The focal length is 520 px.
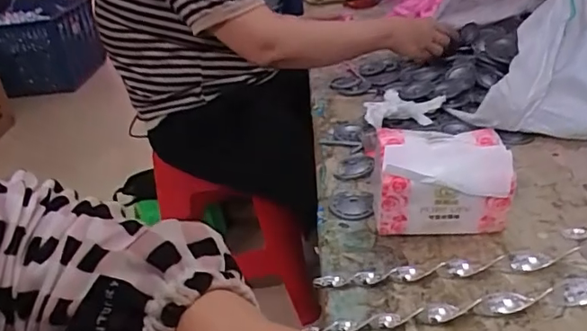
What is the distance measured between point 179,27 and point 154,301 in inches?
33.09

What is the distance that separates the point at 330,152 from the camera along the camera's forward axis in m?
0.761

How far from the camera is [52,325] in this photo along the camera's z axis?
264mm

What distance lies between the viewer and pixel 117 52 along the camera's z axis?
3.582 feet

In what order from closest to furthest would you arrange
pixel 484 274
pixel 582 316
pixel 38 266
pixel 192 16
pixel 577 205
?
pixel 38 266 < pixel 582 316 < pixel 484 274 < pixel 577 205 < pixel 192 16

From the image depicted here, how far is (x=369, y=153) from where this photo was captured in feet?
2.384

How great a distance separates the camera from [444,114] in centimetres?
82.3

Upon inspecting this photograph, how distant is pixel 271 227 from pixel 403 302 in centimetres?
106.0

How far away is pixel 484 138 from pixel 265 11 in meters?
0.546

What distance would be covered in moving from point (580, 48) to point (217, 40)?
62.0cm

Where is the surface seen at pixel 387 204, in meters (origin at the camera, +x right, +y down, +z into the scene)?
(0.097, 0.040, 0.529)

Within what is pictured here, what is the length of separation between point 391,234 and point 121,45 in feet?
2.543

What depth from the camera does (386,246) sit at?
55.0cm

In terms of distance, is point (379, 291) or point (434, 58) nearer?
point (379, 291)

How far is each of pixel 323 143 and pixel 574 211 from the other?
1.179 feet

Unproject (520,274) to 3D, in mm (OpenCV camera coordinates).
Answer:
(215, 104, 483)

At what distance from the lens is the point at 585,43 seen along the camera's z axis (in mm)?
723

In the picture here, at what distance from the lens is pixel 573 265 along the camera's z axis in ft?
1.583

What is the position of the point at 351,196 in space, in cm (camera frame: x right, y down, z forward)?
(7.2, 3.8, 63.4)

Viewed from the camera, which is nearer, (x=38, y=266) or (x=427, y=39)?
(x=38, y=266)

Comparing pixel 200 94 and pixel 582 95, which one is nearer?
pixel 582 95

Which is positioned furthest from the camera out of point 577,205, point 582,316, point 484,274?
point 577,205

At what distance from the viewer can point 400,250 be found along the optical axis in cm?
54.1
